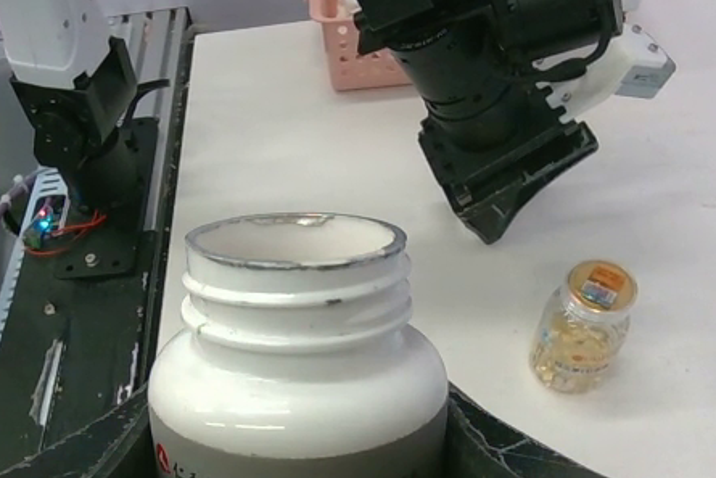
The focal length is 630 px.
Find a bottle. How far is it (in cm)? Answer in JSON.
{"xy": [298, 391], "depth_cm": 8.8}
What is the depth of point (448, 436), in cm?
10.7
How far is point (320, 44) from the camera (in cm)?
68.3
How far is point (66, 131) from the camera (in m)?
0.47
